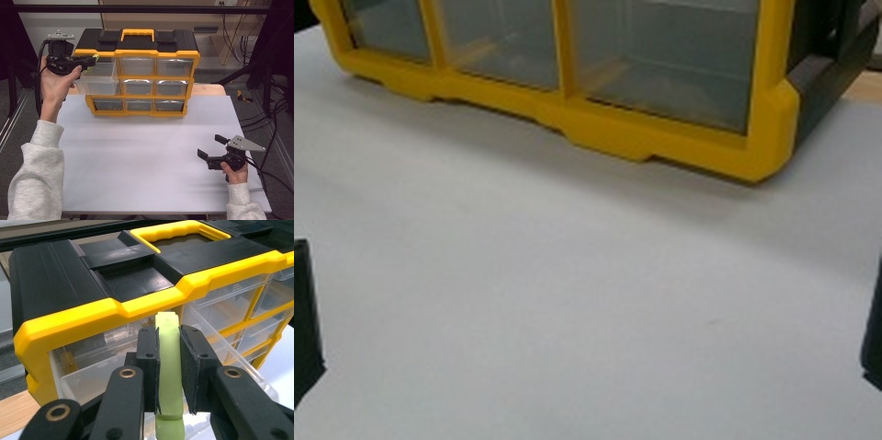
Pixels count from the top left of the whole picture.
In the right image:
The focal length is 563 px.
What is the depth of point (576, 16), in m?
0.312
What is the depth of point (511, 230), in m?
0.284
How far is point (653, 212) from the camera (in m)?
0.280
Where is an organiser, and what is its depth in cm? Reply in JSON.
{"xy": [573, 29], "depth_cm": 31.8}
